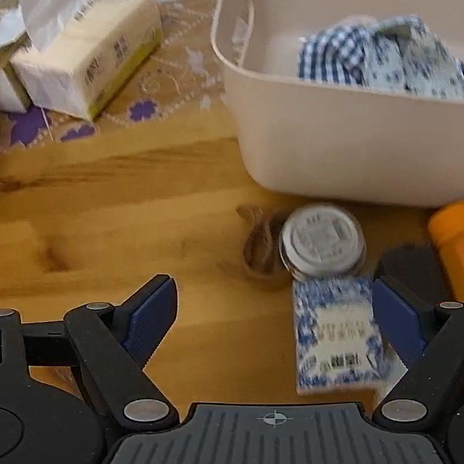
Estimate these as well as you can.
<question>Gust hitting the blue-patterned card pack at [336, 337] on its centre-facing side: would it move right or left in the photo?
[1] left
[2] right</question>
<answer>2</answer>
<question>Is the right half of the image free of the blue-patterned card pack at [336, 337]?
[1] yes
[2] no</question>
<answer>2</answer>
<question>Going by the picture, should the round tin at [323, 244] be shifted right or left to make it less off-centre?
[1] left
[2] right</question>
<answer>1</answer>
